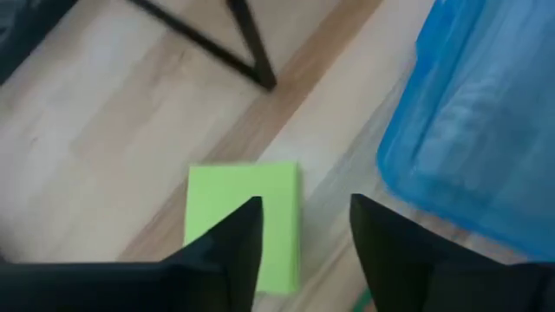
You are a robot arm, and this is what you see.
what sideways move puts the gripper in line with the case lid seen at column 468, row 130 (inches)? 4.4 in right, approximately.
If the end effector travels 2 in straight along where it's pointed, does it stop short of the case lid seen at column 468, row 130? yes
